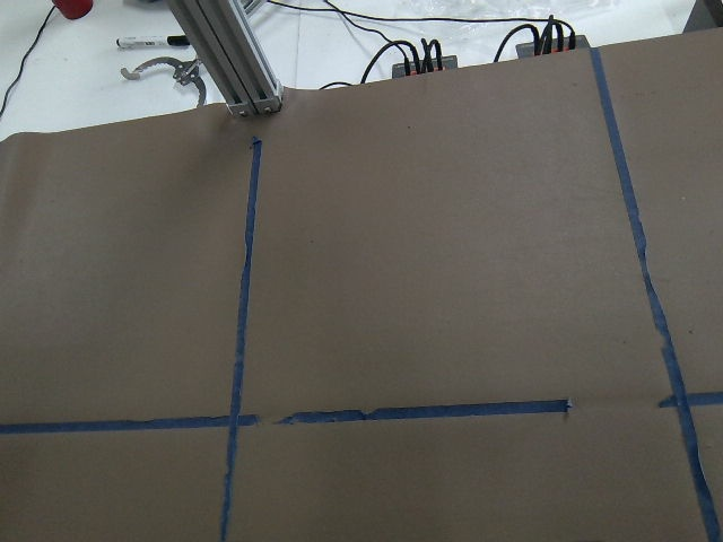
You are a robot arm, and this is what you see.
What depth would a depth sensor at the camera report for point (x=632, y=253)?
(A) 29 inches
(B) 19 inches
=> B
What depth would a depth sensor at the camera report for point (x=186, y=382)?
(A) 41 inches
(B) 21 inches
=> B
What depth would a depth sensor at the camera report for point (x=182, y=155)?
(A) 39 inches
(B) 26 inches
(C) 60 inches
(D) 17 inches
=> B
